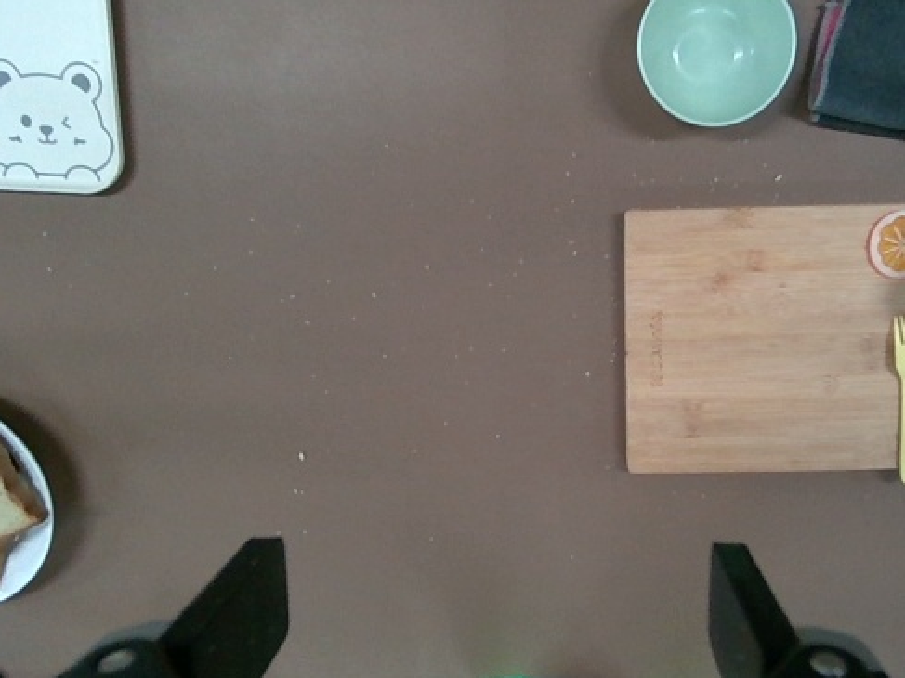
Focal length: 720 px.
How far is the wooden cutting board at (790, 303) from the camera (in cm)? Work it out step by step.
Real span ≈ 23.4 cm
Opposite edges: (789, 208), (793, 468)
Span in pixels = sqrt((793 - 789)^2 + (468 - 208)^2) = 260 px
Depth = focal length * real span / span in pixels = 720 * 23.4 / 260 = 64.8 cm
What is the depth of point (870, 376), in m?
0.627
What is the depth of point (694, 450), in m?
0.648
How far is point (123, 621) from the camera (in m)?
0.726
